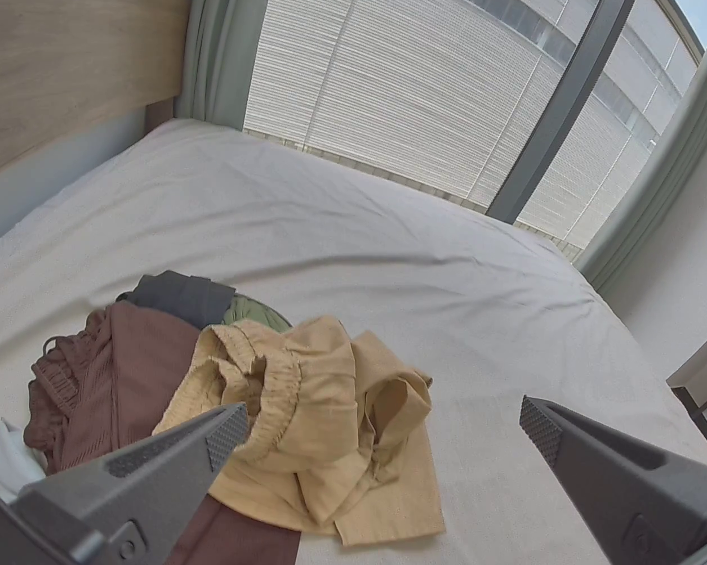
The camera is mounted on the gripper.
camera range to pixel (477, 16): 85.2 cm
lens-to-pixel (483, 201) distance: 143.2 cm
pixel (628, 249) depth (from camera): 138.2 cm
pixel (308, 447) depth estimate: 23.5 cm
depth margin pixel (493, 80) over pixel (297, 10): 20.9 cm
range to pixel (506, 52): 94.7 cm
